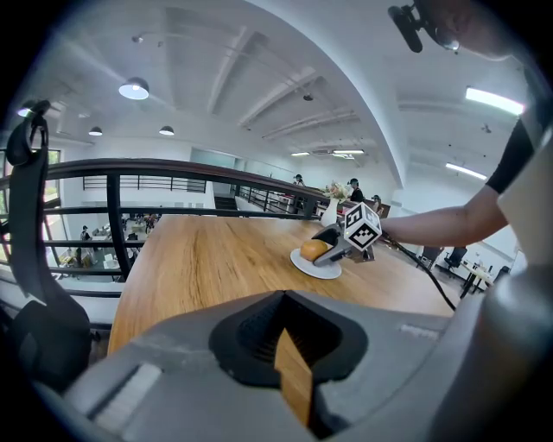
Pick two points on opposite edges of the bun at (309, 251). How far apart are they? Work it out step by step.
True span ≈ 6.5 cm
Edge pixels: (304, 257), (320, 241)
Apparent span = sqrt((320 - 304)^2 + (257 - 241)^2) = 23 px
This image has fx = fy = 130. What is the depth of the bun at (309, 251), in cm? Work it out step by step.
Distance = focal length * true span / apparent span = 130 * 6.5 / 23 = 36.7 cm
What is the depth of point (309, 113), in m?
3.193
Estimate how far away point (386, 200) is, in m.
3.769
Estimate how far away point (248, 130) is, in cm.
516.2
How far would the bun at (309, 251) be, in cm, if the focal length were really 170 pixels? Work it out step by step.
Distance = focal length * true span / apparent span = 170 * 6.5 / 23 = 48.0 cm
